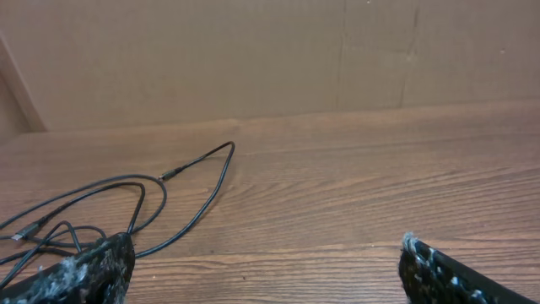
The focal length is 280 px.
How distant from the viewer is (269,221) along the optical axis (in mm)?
336

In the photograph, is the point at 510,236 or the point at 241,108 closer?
the point at 510,236

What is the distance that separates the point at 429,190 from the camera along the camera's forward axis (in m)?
0.368

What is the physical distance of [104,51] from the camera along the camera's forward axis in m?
0.543

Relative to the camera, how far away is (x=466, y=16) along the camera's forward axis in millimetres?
536

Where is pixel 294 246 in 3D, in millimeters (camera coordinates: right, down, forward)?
(25, 103, 302)

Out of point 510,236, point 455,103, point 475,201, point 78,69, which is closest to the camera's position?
point 510,236

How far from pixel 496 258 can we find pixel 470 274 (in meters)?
0.282

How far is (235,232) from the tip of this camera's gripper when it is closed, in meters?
0.241

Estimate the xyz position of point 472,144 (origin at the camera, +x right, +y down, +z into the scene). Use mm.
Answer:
(342, -14, 462)

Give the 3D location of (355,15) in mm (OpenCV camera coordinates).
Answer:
(164, -266, 529)

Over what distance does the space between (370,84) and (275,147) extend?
0.271 m

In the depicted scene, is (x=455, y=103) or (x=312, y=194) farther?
(x=455, y=103)

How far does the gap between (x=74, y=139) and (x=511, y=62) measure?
37.35 inches

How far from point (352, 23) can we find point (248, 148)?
1.048ft

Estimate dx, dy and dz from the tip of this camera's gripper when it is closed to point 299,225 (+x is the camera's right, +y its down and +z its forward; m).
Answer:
(0.035, 0.053, 0.233)

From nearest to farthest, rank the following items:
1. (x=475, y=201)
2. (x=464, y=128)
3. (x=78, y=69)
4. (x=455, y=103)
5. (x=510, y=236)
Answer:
(x=510, y=236)
(x=475, y=201)
(x=464, y=128)
(x=78, y=69)
(x=455, y=103)

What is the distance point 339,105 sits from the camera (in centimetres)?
61.6

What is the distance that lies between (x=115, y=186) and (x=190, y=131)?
0.649 ft

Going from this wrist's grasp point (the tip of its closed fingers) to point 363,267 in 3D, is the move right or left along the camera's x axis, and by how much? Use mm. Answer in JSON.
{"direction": "right", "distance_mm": 93}

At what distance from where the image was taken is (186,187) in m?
0.407

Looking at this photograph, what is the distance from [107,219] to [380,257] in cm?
33.5

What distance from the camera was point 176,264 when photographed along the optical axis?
0.290m

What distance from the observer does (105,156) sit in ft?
1.658

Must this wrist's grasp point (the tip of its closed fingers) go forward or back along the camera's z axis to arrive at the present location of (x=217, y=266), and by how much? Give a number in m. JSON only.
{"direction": "forward", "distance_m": 0.190}

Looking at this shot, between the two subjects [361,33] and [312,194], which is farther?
[361,33]

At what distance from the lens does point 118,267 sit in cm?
8.5
